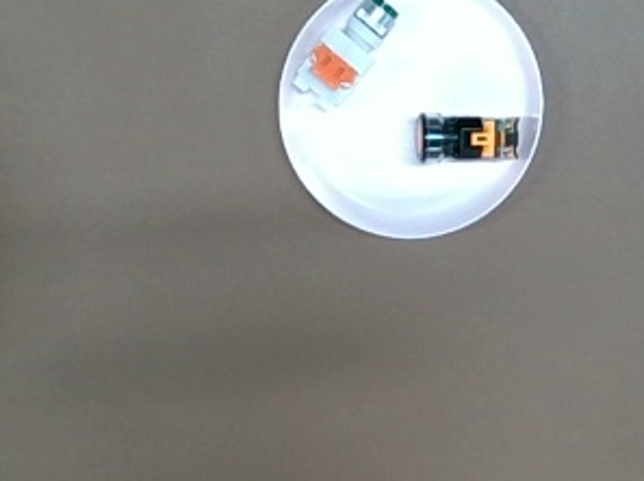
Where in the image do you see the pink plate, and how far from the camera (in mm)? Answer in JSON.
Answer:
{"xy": [410, 204], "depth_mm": 613}

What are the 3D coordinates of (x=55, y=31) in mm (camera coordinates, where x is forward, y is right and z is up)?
(626, -193, 152)

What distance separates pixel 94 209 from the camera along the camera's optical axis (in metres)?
0.645

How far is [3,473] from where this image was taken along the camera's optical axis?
0.692m

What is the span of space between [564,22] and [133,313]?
0.385 metres

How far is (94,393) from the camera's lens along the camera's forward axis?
0.671m

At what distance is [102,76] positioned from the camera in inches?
24.68

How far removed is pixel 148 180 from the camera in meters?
0.637

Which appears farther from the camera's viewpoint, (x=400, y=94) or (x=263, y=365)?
(x=263, y=365)

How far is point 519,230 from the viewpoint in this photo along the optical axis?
609mm

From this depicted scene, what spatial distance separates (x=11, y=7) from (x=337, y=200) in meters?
0.275

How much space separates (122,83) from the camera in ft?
2.055

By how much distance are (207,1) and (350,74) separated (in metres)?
0.121

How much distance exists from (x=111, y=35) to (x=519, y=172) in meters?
0.310

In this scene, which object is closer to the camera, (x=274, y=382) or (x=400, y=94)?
(x=400, y=94)

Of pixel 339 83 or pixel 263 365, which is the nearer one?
pixel 339 83

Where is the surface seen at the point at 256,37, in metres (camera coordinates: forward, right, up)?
(0.609, -0.046, 0.145)

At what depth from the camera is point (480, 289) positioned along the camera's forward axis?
620 mm
